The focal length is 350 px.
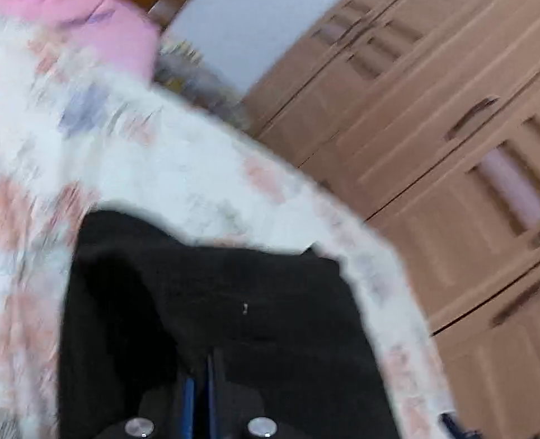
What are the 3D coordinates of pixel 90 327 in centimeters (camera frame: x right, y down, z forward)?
(-9.2, 5.5, 15.4)

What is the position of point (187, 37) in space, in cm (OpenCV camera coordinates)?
(-39.0, -100.0, 165.2)

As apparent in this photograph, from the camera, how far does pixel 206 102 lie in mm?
1502

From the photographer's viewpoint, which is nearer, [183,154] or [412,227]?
[183,154]

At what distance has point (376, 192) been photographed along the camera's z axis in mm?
1057

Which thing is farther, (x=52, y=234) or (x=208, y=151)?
(x=208, y=151)

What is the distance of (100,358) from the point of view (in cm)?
14.6

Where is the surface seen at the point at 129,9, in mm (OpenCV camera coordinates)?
(-536, -931, 1199)

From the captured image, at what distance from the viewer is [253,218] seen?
0.43m

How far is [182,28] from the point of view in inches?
63.13

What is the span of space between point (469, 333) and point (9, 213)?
86.8cm

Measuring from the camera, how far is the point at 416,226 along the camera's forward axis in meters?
0.91

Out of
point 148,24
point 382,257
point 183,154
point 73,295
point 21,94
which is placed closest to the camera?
point 73,295

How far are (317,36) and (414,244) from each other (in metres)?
1.28

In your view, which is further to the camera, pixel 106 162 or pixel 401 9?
pixel 401 9

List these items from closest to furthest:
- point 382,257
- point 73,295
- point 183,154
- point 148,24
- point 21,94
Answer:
point 73,295 < point 21,94 < point 183,154 < point 382,257 < point 148,24

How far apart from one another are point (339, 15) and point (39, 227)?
6.008 feet

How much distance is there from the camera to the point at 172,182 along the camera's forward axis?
1.163ft

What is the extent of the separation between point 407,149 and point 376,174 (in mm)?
132

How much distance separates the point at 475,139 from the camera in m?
0.85

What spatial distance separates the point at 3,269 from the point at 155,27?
143.7 centimetres

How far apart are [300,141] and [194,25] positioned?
88.6 cm

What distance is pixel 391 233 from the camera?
0.96 meters
